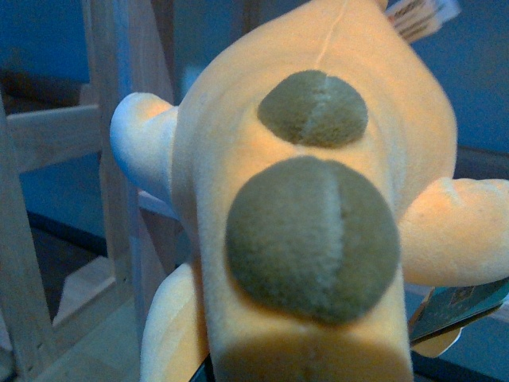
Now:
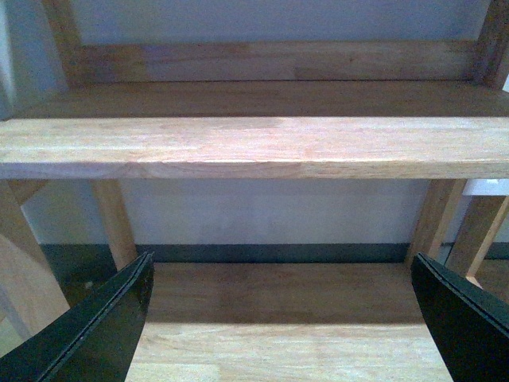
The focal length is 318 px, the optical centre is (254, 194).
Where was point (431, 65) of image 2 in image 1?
out of view
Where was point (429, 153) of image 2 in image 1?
out of view
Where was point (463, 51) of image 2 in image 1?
out of view
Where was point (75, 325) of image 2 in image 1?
on the gripper
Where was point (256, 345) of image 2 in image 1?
out of view
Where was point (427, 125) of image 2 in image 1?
out of view
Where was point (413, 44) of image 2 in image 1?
out of view
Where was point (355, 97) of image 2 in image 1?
out of view
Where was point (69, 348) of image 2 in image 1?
on the gripper
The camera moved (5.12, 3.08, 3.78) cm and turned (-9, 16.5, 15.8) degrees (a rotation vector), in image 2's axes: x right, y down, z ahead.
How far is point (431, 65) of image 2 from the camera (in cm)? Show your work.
Same point in image 1: out of view, so can't triangulate
Depth by eye ≈ 50.4 cm
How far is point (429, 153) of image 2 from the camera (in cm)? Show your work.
Same point in image 1: out of view, so can't triangulate
Depth by eye ≈ 27.8 cm
